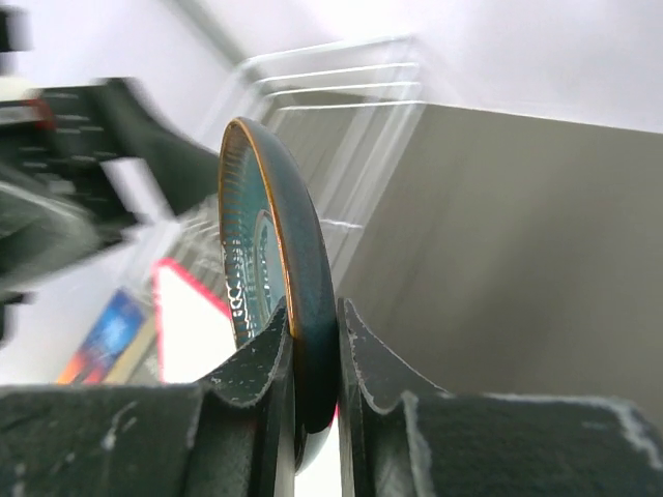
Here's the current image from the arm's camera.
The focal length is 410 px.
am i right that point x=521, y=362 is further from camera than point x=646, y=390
yes
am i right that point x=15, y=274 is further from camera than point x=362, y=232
no
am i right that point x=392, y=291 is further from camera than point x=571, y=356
yes
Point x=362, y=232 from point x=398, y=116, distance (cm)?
Around 18.0 cm.
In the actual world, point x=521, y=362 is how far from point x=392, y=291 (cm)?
My estimate is 15.1 cm.
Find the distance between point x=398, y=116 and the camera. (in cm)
Close to 56.4 cm.
